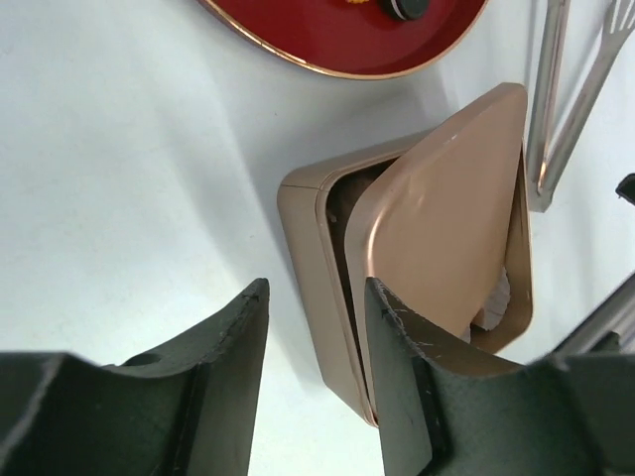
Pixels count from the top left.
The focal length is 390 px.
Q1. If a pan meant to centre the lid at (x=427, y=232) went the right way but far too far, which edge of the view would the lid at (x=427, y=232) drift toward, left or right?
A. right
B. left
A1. B

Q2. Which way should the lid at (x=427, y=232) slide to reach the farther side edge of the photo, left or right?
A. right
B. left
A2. B

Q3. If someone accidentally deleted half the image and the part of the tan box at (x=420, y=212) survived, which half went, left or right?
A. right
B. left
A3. B

